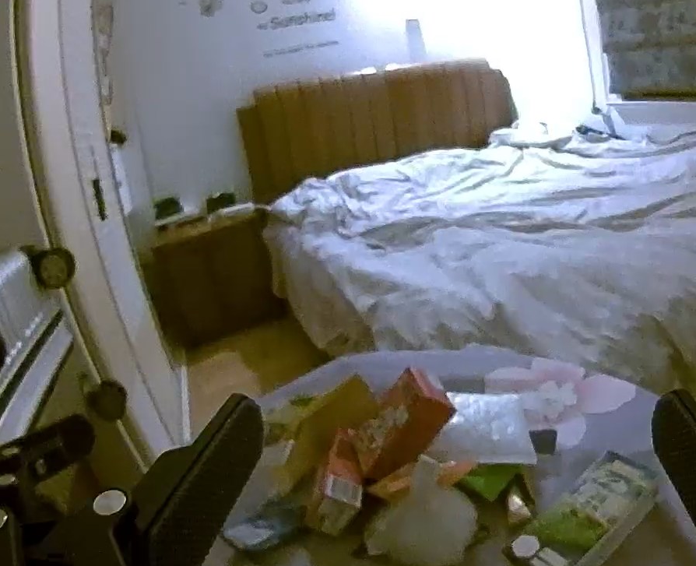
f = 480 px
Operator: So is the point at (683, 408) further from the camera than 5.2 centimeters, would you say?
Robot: yes
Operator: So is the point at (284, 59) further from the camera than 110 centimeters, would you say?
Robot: yes
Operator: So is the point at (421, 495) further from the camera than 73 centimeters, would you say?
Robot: no
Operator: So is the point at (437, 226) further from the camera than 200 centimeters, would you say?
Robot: no
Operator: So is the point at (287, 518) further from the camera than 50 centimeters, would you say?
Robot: no
